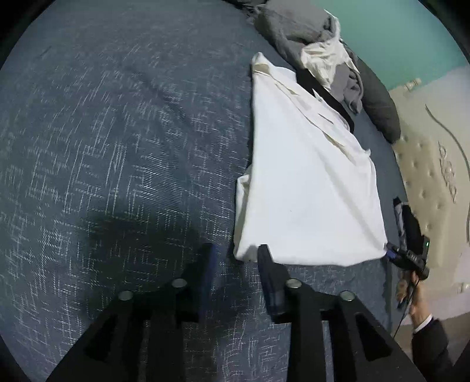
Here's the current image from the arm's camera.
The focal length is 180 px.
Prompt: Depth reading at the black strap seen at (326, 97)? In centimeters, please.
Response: I'd estimate 32.5cm.

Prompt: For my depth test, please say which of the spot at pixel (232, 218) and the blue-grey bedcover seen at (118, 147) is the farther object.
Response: It would be the spot at pixel (232, 218).

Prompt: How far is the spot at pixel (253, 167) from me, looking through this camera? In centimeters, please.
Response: Close to 13.9cm.

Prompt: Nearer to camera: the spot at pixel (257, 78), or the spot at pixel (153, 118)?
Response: The spot at pixel (153, 118).

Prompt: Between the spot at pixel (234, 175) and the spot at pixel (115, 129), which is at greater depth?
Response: Farther: the spot at pixel (234, 175)

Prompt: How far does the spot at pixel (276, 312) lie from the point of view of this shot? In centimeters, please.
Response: Roughly 6.1cm from the viewpoint.

